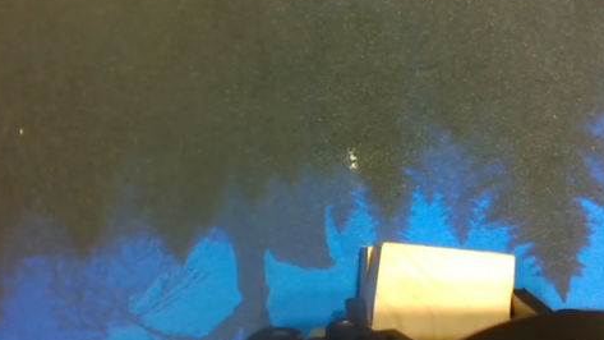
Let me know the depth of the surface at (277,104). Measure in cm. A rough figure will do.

31 centimetres

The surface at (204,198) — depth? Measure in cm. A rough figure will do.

30 centimetres

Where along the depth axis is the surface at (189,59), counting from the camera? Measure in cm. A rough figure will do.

31 centimetres

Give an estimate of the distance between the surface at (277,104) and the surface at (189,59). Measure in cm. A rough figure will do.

5 centimetres

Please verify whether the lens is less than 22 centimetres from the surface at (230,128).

no

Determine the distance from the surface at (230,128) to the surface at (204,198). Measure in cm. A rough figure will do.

4 centimetres

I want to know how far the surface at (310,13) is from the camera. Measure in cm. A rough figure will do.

31 centimetres

